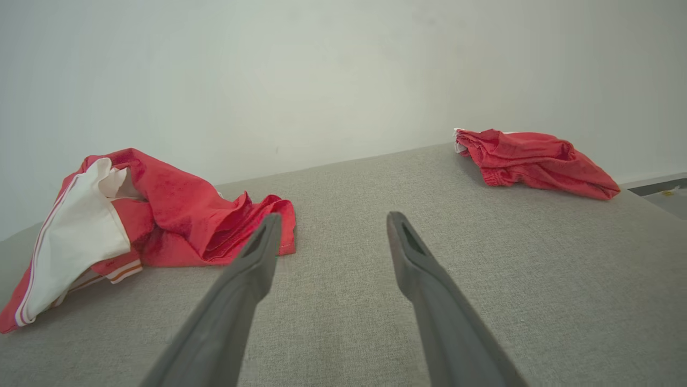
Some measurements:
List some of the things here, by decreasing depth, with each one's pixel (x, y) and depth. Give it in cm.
folded red cloth: [535, 160]; 28.7 cm
red and white jacket: [122, 213]; 27.1 cm

